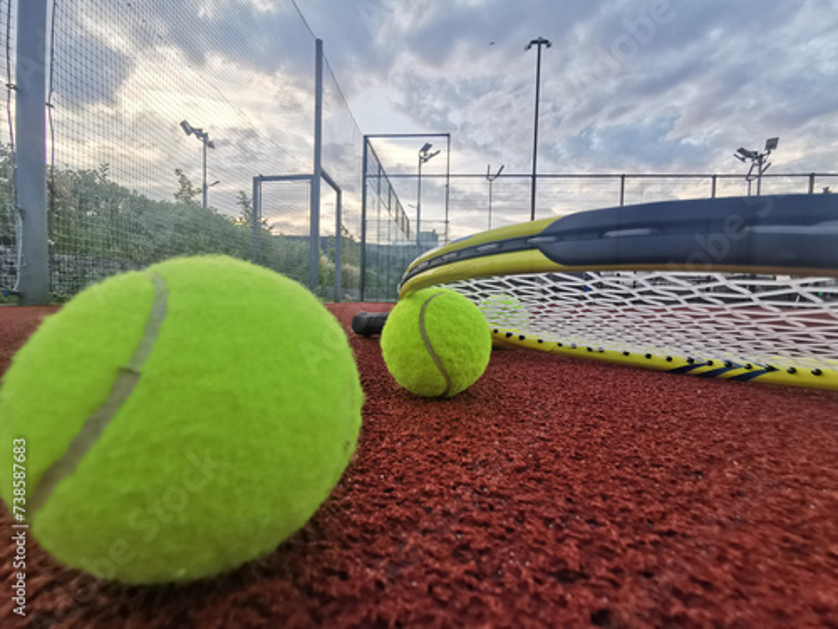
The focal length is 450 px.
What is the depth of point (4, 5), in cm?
38.2
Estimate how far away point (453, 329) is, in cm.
27.1
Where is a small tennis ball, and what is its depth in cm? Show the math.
Position in the image: (436, 343)
Opposite edges: (398, 304), (473, 381)
Apparent size = √((473 − 398)² + (381 − 304)²) = 107 px
Physical size ≈ 6.5 cm
Depth = focal length × physical size / apparent size = 450 × 6.5 / 107 = 27.3 cm
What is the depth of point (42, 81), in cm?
40.0
